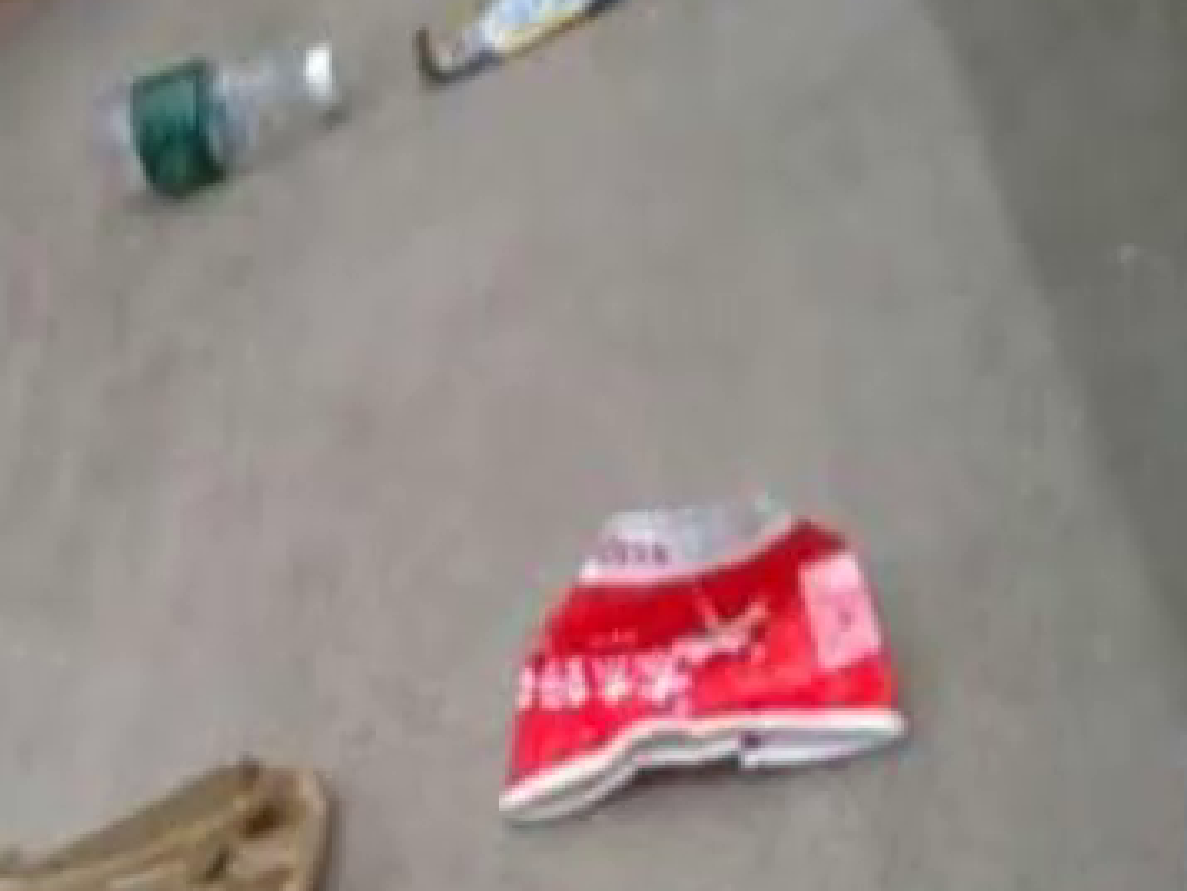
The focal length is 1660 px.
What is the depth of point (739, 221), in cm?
90.4
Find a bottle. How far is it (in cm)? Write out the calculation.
Pixel: (181, 124)
Edges: (119, 158), (333, 58)
Size in the image = sqrt((333 - 119)^2 + (158 - 58)^2) = 236 px
True size: about 16.0 cm
Distance = focal length * true size / size in the image = 1660 * 16.0 / 236 = 112.5 cm
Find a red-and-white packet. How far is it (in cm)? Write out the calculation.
Pixel: (713, 639)
Edges: (521, 681), (873, 607)
Size in the image = sqrt((873 - 521)^2 + (681 - 607)^2) = 360 px
True size: about 14.8 cm
Distance = focal length * true size / size in the image = 1660 * 14.8 / 360 = 68.2 cm
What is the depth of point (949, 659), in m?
0.666
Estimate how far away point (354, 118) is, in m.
1.150
